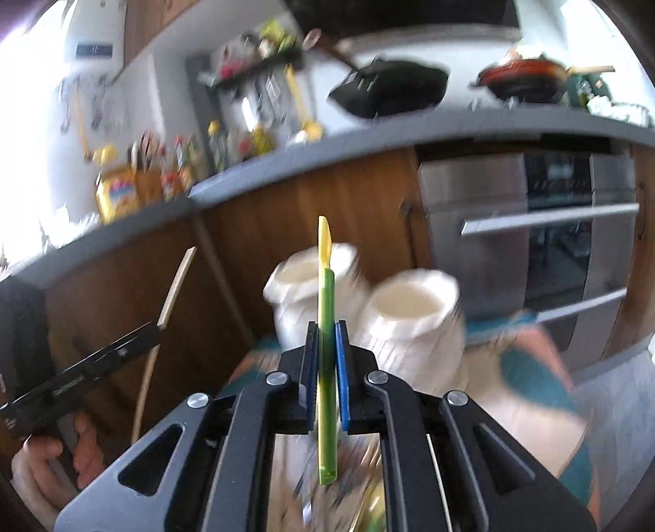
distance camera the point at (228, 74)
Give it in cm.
74.3
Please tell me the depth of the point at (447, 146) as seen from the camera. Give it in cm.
37.6
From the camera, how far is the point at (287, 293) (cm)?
18.6
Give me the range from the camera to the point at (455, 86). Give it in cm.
67.8
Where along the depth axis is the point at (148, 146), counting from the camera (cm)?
70.4
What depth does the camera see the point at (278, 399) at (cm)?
7.2
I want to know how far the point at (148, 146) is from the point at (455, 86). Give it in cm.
117.9
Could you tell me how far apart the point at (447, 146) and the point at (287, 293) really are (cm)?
38.5
